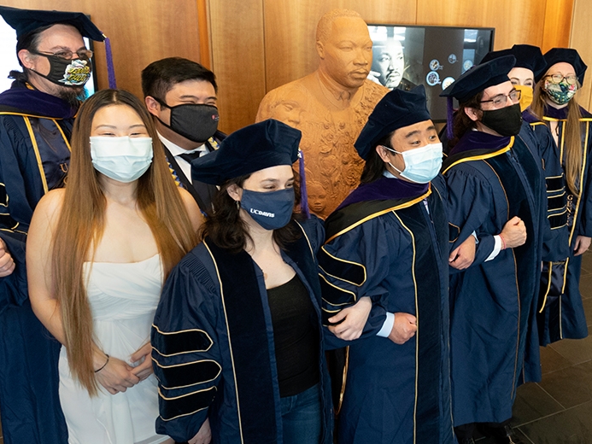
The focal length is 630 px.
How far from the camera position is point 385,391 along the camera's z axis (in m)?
2.47

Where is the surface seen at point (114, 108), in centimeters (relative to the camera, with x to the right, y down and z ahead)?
(-59, -37, 206)

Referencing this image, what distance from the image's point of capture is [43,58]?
2599 millimetres

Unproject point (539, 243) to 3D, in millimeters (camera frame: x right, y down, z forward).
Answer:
(1235, 110, 3152)

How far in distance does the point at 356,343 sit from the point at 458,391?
904 mm

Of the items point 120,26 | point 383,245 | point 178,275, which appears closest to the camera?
point 178,275

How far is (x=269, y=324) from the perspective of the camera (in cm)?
201

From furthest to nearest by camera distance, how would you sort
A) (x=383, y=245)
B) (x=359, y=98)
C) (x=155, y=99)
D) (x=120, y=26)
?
(x=120, y=26), (x=359, y=98), (x=155, y=99), (x=383, y=245)

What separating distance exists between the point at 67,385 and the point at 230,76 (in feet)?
9.68

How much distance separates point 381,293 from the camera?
2.40m

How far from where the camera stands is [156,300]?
2.14m

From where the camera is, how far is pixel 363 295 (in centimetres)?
237

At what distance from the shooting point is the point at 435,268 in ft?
8.13

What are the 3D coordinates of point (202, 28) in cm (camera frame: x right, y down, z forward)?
(-71, -147, 479)

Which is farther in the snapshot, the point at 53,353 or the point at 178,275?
the point at 53,353

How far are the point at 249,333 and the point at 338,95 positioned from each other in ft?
5.41

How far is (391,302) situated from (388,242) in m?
0.26

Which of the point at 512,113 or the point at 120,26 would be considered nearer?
the point at 512,113

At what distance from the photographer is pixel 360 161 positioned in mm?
3361

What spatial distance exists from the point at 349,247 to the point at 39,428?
5.10 ft

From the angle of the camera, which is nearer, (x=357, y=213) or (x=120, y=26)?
(x=357, y=213)

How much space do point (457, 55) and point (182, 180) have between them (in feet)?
12.2

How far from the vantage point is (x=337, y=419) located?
271 cm
